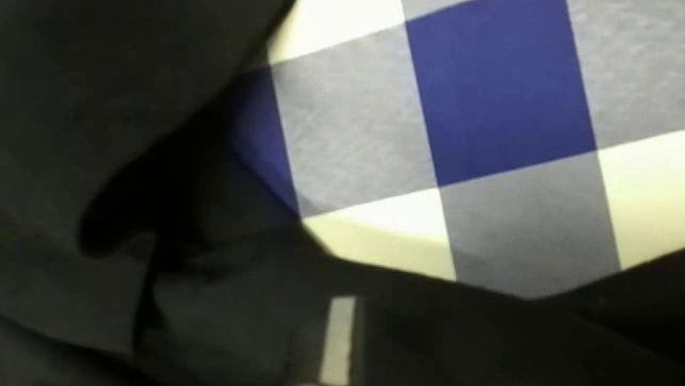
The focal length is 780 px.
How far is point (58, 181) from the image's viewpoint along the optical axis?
176 mm

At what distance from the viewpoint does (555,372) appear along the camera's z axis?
17.6 cm

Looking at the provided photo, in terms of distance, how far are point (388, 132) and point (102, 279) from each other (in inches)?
3.36

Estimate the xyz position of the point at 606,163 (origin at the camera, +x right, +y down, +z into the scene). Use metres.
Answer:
(0.060, -0.007, 0.176)

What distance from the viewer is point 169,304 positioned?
21.0cm

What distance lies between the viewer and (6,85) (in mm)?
189

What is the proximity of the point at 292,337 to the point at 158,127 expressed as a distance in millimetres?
59

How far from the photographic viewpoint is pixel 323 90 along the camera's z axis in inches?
8.16

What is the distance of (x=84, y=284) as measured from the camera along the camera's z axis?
21.4 centimetres

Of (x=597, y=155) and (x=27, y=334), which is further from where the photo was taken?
(x=27, y=334)

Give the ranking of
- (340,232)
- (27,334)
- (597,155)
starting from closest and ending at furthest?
(597,155) → (340,232) → (27,334)

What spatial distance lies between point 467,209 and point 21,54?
112mm

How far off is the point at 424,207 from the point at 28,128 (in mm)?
94

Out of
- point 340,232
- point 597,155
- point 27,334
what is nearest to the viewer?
point 597,155

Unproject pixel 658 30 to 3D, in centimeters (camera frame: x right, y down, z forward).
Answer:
(7.0, -3.6, 17.1)

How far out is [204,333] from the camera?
208mm

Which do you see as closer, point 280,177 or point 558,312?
point 558,312

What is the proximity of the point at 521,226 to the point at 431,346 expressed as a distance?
0.036 meters

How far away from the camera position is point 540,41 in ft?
0.597

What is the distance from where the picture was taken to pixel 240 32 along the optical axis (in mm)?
206

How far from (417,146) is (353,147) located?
1.8 centimetres

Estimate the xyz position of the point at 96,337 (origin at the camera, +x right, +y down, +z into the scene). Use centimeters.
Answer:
(-6.7, 4.0, 21.8)
